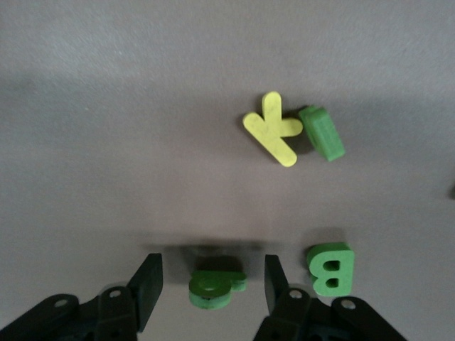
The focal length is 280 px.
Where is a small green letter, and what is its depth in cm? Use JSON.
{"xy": [330, 259], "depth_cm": 15.3}
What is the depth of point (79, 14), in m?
0.125
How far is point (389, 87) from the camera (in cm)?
13.3
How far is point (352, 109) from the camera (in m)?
0.136
